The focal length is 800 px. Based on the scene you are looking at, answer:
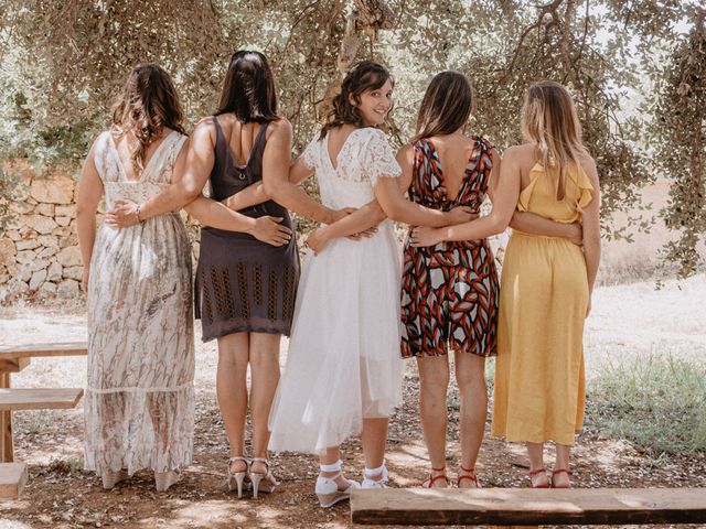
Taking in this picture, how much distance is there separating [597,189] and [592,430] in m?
2.77

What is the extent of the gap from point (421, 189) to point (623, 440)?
291 centimetres

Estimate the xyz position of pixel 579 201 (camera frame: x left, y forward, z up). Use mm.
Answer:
(-1067, 3783, 298)

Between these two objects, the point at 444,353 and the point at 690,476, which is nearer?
the point at 444,353

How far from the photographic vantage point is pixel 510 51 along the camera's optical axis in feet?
21.2

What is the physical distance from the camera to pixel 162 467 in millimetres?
4156

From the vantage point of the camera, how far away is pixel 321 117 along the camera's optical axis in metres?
6.29

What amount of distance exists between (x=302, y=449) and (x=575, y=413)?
51.1 inches

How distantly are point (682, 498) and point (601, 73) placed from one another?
436 centimetres

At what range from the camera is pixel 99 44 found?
568 cm

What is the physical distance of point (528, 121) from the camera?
3771 millimetres

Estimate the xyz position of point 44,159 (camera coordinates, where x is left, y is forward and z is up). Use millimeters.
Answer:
(4613, 12031, 1576)

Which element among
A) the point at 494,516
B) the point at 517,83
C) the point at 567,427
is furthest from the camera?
the point at 517,83

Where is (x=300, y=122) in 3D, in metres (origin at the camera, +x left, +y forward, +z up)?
(0.44, 6.79, 1.20)

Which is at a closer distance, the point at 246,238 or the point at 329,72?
the point at 246,238

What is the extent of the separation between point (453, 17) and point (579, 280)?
346 cm

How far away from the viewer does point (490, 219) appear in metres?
3.66

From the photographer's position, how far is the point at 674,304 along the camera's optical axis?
12.3 m

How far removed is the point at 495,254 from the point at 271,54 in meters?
5.14

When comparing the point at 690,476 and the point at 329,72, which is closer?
the point at 690,476

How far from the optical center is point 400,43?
21.9 ft

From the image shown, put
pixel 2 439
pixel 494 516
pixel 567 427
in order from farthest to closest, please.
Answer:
pixel 2 439
pixel 567 427
pixel 494 516

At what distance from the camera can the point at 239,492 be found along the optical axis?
160 inches
